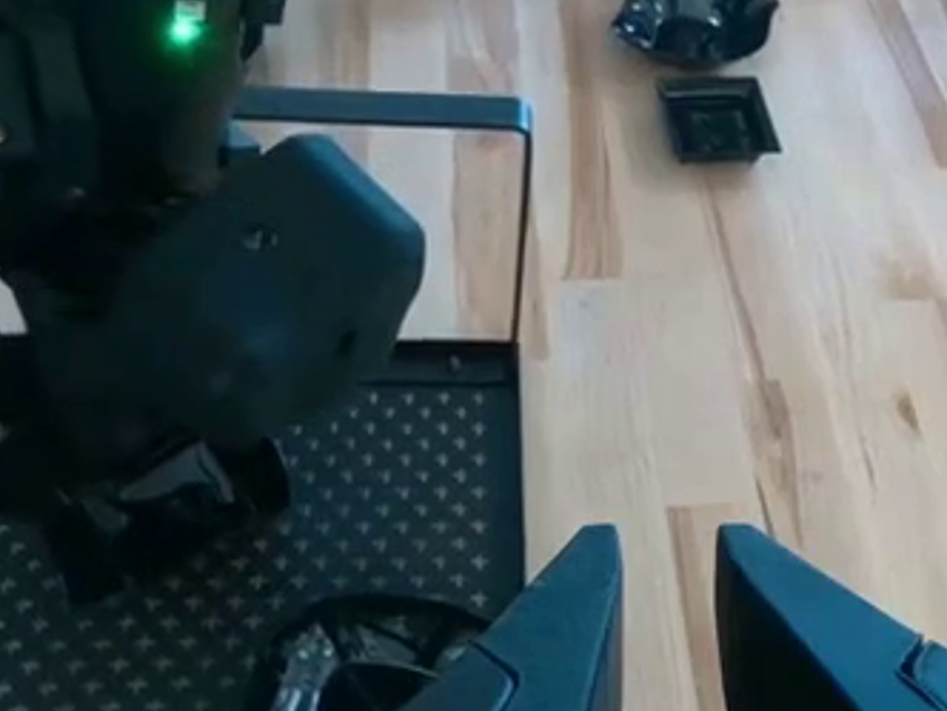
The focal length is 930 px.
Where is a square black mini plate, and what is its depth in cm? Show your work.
Pixel: (723, 132)
Edges: (668, 119), (771, 119)
Span in pixels = 771 - 668 = 103 px
Actual span ~ 5.9 cm
Distance = focal length * actual span / span in pixels = 930 * 5.9 / 103 = 53.3 cm
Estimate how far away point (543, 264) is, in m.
0.47
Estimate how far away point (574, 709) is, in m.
0.07
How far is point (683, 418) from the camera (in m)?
0.44
